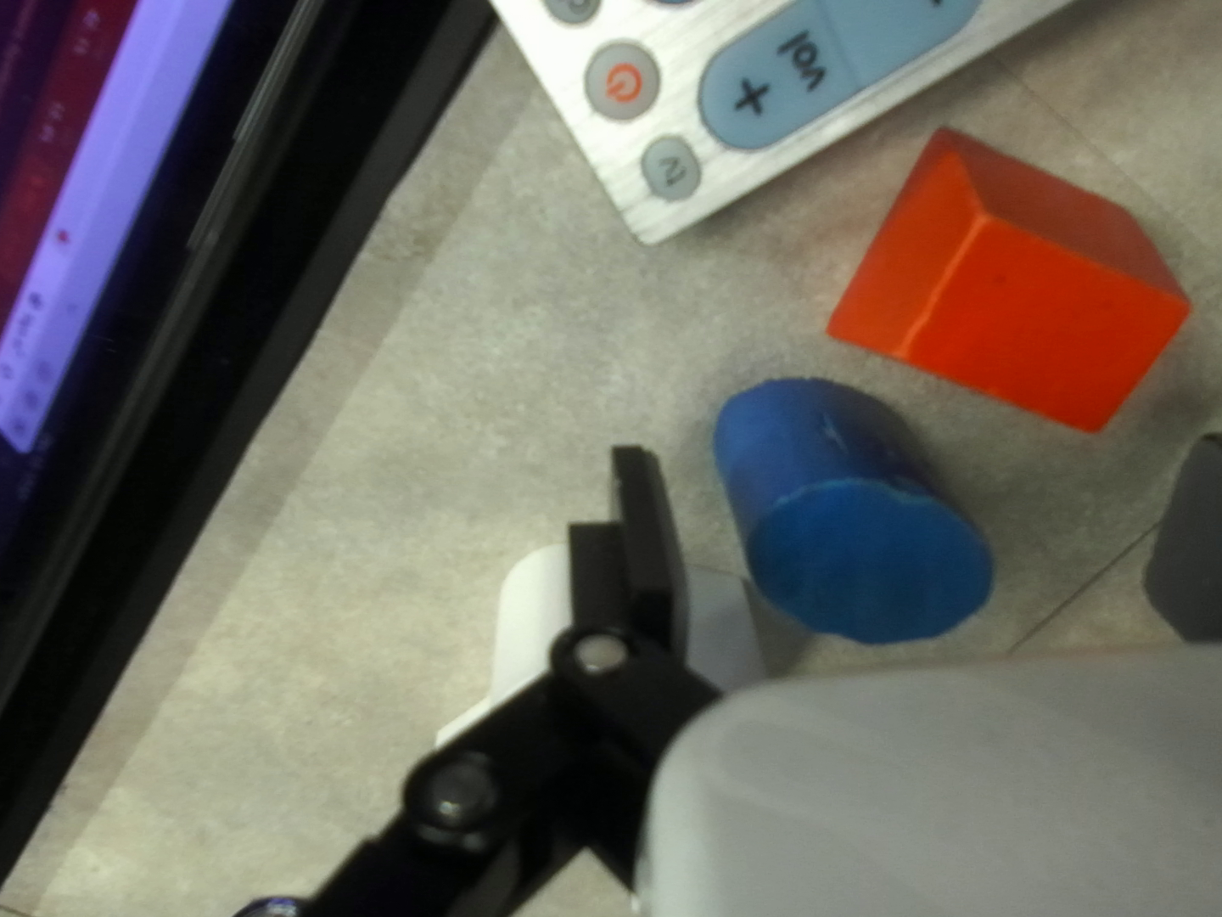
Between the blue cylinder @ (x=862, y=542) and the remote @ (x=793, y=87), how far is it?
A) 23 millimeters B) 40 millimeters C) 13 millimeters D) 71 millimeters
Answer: D)
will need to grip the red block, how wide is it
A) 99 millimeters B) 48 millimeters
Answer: B)
